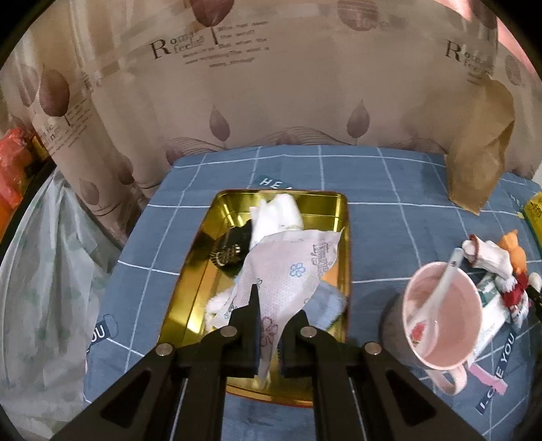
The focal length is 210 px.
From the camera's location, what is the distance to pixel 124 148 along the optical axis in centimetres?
37.3

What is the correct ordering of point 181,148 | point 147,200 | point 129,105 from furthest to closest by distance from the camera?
point 147,200 > point 181,148 > point 129,105

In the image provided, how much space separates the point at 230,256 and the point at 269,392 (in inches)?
6.25

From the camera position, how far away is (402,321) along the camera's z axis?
0.401 feet

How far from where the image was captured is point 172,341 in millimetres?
180

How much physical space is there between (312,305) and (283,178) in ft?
0.762

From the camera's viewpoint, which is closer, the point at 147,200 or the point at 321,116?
the point at 321,116

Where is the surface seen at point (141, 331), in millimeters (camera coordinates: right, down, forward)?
(-174, 145, 212)

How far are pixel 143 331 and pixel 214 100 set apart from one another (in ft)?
1.354

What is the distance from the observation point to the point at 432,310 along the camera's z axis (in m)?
0.146

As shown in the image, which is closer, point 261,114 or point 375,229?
point 375,229

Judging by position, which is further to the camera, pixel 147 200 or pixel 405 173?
pixel 147 200

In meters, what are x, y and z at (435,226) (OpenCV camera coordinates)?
(0.254, 0.004, 0.249)

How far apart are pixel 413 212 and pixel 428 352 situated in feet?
0.681

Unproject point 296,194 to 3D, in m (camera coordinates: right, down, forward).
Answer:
(0.033, -0.034, 0.267)

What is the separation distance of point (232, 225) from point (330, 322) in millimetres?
193

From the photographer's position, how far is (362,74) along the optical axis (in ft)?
0.916

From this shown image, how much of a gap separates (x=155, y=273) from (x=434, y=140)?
60.3 centimetres

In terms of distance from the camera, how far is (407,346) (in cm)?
11.2

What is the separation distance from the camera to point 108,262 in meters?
0.558

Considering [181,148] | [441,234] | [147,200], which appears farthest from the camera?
[147,200]

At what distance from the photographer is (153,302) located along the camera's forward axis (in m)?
0.238

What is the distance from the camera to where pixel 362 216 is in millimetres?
282
